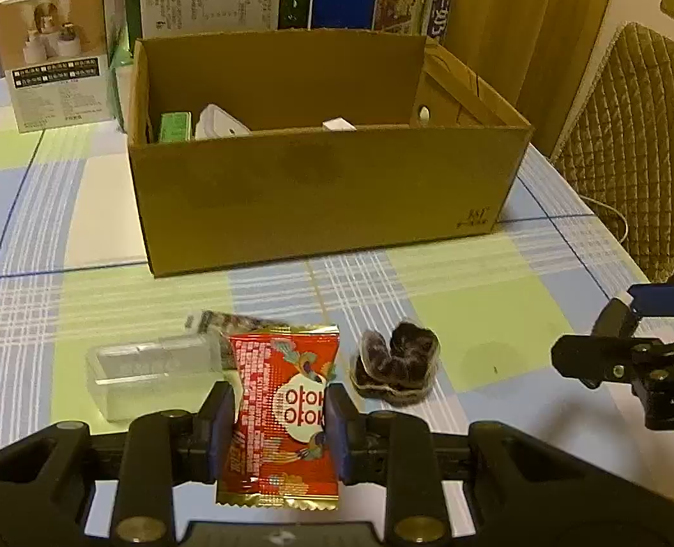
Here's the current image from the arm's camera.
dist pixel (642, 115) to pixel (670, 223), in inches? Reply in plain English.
The Euclidean distance from pixel (642, 115) to pixel (670, 223) measures 9 inches.
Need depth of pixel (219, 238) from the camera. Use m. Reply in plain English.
Seen from the camera, pixel (219, 238) lies at a depth of 0.37 meters.
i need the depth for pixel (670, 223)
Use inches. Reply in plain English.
In camera coordinates, pixel (670, 223) has a depth of 30 inches.
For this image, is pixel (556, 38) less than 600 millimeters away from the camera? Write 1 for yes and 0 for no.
0
